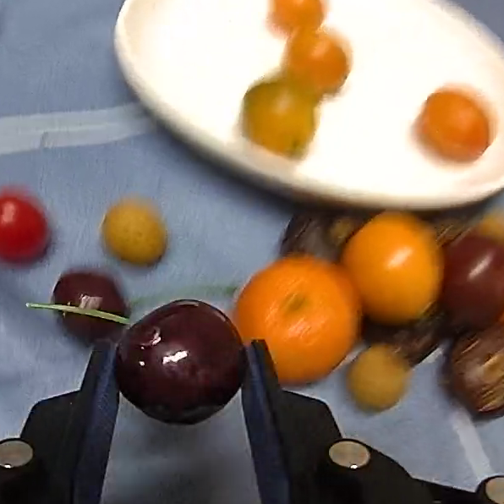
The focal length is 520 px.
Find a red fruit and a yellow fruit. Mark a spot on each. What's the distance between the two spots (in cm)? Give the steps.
Red fruit: pixel (12, 221), depth ≈ 20.0 cm
Yellow fruit: pixel (134, 232), depth ≈ 20.7 cm
Difference in the image plane ≈ 4.9 cm
Depth difference = 20.7 − 20.0 = 0.7 cm
Total distance = √(difference in the image plane² + depth difference²) = √(4.9² + 0.7²) = 4.9 cm
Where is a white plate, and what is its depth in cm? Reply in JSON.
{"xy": [194, 38], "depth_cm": 31.0}
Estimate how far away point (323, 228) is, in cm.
20.9
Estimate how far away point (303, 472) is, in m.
0.075
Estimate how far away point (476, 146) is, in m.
0.238
